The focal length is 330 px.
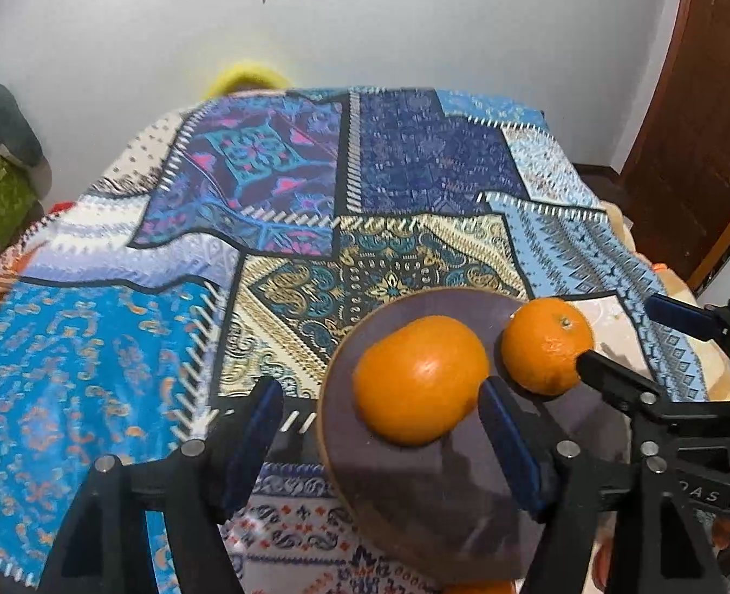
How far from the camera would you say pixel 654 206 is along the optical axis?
1295 millimetres

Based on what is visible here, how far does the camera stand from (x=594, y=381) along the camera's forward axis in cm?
12.6

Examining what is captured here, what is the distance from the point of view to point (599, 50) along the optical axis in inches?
37.65

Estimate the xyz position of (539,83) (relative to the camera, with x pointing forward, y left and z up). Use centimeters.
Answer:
(111.1, -76.7, 95.9)

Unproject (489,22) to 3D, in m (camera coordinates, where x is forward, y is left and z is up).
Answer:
(0.871, -0.454, 1.039)

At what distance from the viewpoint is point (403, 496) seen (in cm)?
14.0

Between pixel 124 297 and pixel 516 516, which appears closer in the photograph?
pixel 516 516

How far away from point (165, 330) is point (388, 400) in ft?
0.503

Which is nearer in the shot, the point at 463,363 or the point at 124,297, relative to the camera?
the point at 463,363

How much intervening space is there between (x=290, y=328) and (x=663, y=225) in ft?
6.619

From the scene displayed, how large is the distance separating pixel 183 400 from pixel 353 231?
0.637 feet

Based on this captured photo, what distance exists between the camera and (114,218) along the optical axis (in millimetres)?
253

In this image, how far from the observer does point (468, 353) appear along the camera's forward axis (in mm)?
138

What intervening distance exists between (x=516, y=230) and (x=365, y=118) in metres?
0.245

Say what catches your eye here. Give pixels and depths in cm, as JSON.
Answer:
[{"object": "patterned cloth", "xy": [110, 356], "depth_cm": 17.0}, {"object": "dark plate", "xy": [435, 509], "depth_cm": 13.8}, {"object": "larger orange", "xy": [419, 379], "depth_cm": 13.1}]

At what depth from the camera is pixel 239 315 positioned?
0.221m

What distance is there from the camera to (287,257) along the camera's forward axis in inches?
10.28

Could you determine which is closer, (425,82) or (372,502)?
(372,502)
